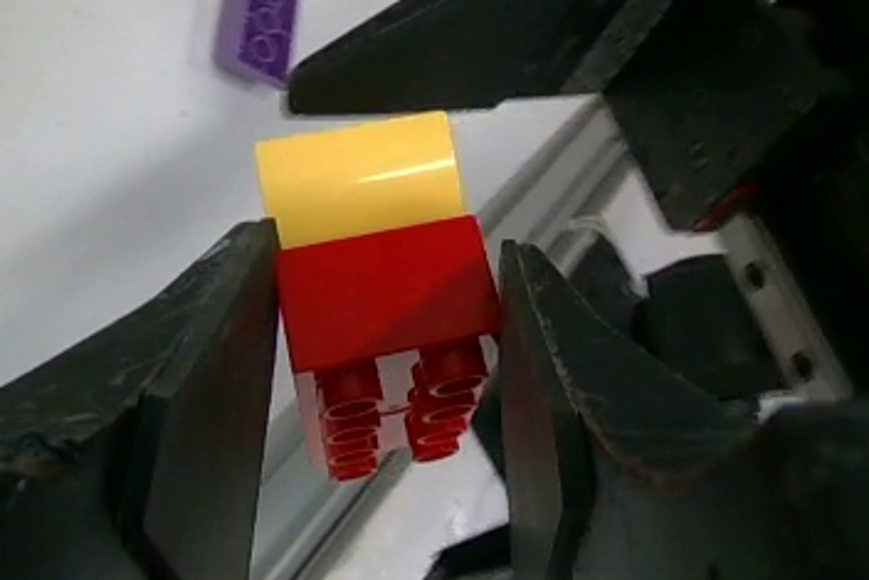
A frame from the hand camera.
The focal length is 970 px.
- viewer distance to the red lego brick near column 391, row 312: 6in
